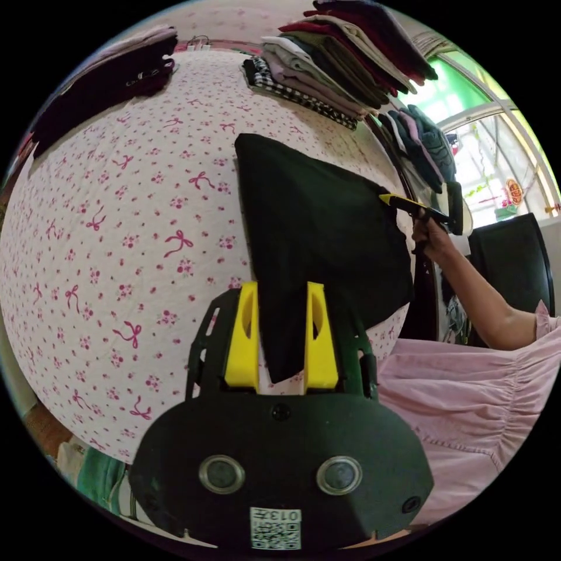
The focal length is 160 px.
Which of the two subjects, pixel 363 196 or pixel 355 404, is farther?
pixel 363 196

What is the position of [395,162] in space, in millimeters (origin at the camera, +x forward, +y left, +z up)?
(489, -495, 527)

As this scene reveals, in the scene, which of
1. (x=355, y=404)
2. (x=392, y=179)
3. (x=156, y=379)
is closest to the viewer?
(x=355, y=404)

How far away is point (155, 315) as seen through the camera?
141 mm

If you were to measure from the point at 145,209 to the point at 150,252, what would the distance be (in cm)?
5.7

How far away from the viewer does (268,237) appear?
7.39 inches

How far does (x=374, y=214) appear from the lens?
0.288 meters

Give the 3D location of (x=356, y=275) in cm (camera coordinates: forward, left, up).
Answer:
(24.4, -11.7, 1.4)

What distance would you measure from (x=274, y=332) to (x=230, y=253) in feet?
0.349

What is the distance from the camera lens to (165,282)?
150 millimetres

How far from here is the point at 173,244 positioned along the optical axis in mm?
157

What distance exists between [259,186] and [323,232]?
0.348ft

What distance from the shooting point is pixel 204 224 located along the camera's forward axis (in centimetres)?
17.5

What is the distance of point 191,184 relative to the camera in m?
0.170

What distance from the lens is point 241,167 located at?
18.5 cm

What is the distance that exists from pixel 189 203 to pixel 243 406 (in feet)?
0.692

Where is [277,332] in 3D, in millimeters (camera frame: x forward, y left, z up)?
(183, 5, -55)

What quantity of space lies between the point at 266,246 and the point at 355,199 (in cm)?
20.5

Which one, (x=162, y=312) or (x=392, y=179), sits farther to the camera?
(x=392, y=179)

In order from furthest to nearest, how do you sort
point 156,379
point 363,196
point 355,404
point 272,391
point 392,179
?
1. point 392,179
2. point 363,196
3. point 272,391
4. point 156,379
5. point 355,404

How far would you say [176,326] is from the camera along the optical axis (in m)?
0.150

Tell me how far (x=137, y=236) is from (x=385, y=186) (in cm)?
62.2

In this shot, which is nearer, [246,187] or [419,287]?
[246,187]
